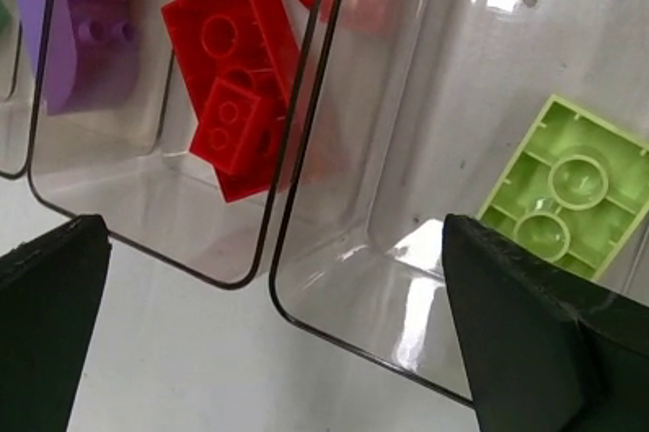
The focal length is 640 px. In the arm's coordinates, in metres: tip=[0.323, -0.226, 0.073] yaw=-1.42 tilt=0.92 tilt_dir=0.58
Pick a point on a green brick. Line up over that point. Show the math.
Green brick: at (581, 183)
Going straight down, the gripper lands at: (287, 223)
Offset right in the image ≈ 0.062 m
Offset up in the image ≈ 0.008 m
Image right, in the arm's axes = (cos(yaw), sin(yaw)) = (cos(-1.42), sin(-1.42)) = (0.150, -0.989)
Image up, in the arm's axes = (-sin(yaw), cos(yaw)) = (0.989, 0.150)
Move = offset right × image right + offset up × image up = 0.062 × (0.150, -0.989) + 0.008 × (0.989, 0.150) = (0.017, -0.060) m
Target = tip + move = (0.323, -0.226) + (0.017, -0.060) = (0.340, -0.286) m
Length of the move = √(0.017² + (-0.060)²) = 0.062 m
Lined up already (within 0.02 m)? 0.062 ≥ 0.02, so no
